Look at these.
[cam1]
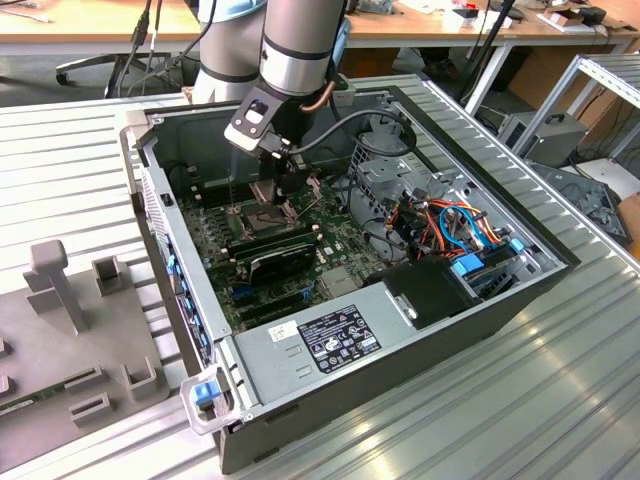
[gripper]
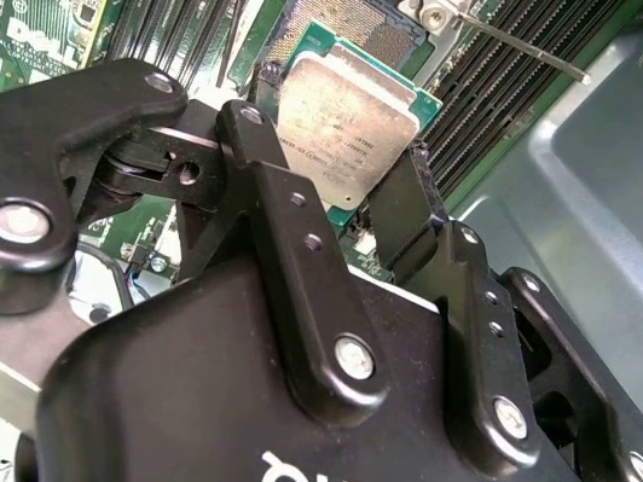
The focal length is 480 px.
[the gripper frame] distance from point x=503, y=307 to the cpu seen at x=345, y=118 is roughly 73 millimeters
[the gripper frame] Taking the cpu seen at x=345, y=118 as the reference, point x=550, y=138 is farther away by 61 millimeters.
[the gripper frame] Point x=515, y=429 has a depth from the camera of 75 millimeters.
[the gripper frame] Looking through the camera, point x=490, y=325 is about 95 millimeters away.
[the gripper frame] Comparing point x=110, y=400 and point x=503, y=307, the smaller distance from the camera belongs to point x=110, y=400.
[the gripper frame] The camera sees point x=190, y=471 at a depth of 52 millimeters.
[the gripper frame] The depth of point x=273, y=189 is 90 millimeters.
